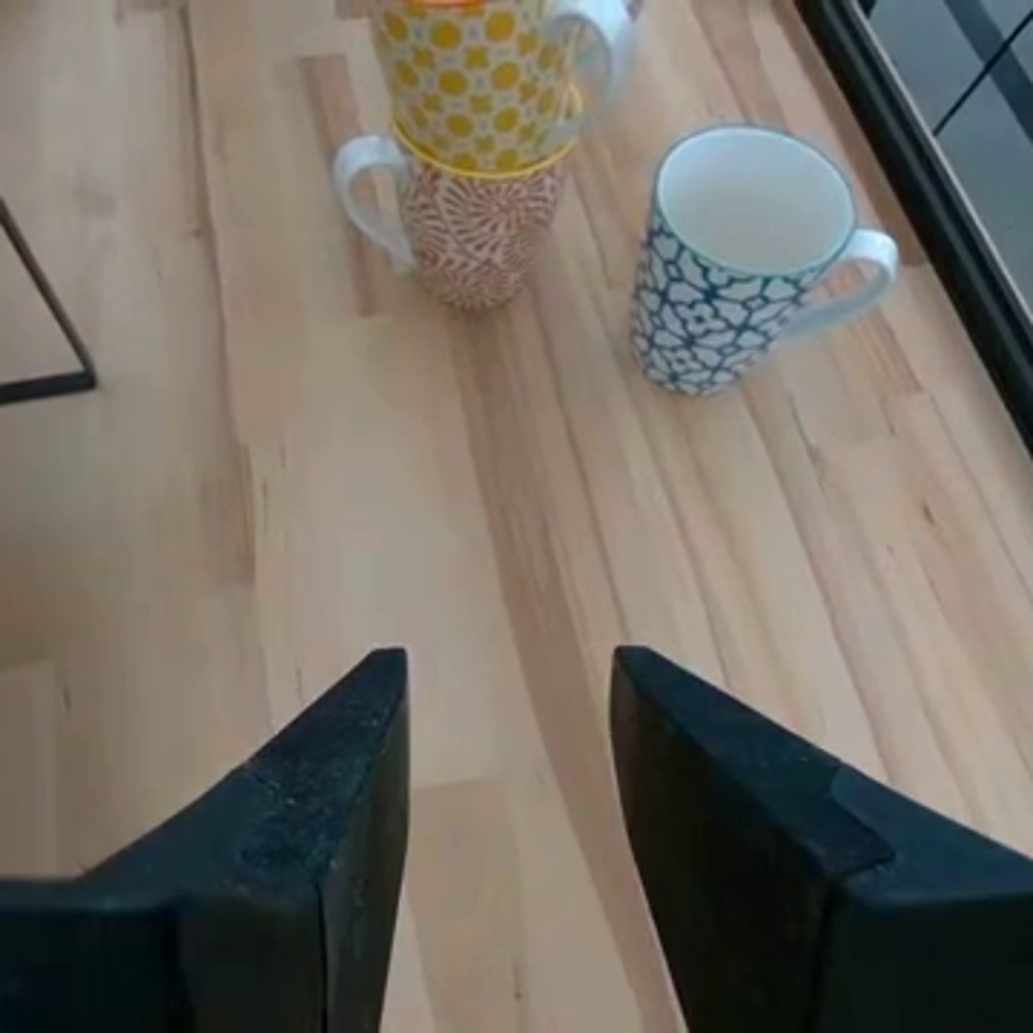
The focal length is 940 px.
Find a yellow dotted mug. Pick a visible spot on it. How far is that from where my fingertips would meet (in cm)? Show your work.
Where the fingertips would meet: at (525, 687), depth ≈ 10.9 cm
Yellow dotted mug: at (486, 58), depth ≈ 35.0 cm
Forward = object depth - fingertip depth = 35.0 - 10.9 = 24.1 cm
Right of the fingertips ≈ 0.9 cm
Down from the fingertips ≈ -19.5 cm
Distance = √(forward² + right² + down²) = √(24.1² + 0.9² + (-19.5)²) = 31.0 cm
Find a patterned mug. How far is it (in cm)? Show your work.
Position in the image: (756, 230)
Opposite edges: (678, 143), (787, 339)
Size in pixels = √((787 - 678)² + (339 - 143)²) = 224 px
Real size ≈ 9.9 cm
Distance from the camera = focal length × real size / size in pixels = 940 × 9.9 / 224 = 41.5 cm
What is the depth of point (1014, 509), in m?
0.458
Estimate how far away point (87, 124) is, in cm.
55.1
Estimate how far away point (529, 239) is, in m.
0.455
